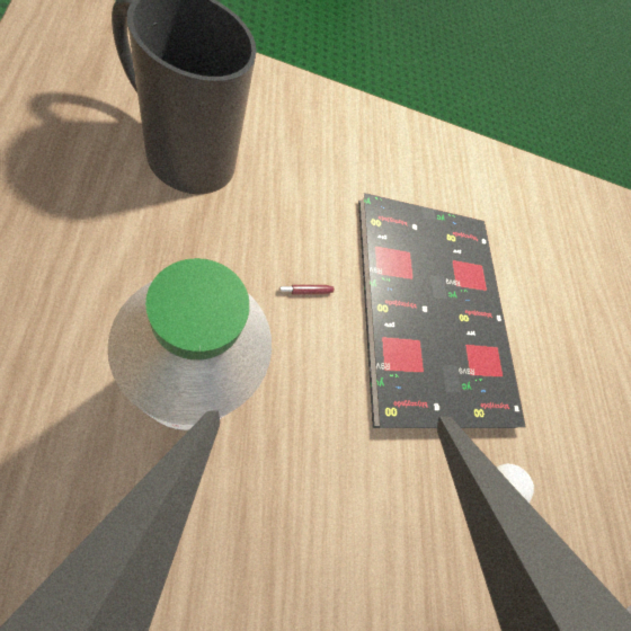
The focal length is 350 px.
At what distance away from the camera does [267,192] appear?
0.322m

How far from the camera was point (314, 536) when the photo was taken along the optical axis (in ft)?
0.797

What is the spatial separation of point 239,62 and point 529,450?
0.404 meters

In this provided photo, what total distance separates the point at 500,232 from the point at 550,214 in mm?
106

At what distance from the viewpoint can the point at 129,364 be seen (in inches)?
5.04

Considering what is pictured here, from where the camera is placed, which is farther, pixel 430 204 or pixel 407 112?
pixel 407 112

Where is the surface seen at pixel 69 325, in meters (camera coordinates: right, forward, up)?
(-0.165, 0.234, -0.006)

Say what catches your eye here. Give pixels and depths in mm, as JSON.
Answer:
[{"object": "bottle", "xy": [194, 330], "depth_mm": 103}, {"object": "plug", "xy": [307, 289], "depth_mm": 293}, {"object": "mug", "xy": [180, 100], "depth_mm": 214}, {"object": "book", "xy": [434, 320], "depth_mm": 322}]

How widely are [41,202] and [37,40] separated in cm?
15.8

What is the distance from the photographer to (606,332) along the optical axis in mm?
420

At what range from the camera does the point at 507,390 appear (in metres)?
0.325

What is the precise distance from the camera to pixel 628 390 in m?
0.400

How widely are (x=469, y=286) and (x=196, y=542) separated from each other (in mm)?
315

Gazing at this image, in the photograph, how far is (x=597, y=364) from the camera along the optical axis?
397mm

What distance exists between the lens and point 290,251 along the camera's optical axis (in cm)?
30.9

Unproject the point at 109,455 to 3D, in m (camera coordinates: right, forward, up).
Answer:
(-0.129, 0.219, -0.088)

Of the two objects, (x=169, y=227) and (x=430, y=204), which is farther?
(x=430, y=204)
